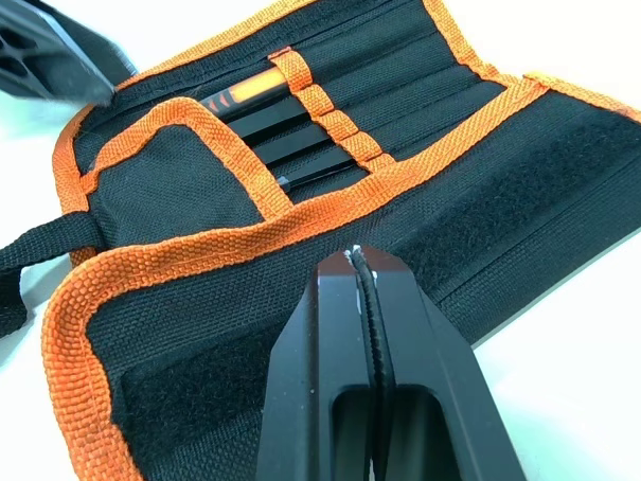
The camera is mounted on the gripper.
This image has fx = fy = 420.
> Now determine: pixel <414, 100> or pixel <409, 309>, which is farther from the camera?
pixel <414, 100>
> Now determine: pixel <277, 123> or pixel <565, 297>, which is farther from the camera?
pixel <277, 123>
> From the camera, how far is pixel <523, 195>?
12.0 centimeters
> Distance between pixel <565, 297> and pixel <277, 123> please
10.3 centimeters
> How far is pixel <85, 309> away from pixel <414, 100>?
12.1 centimeters
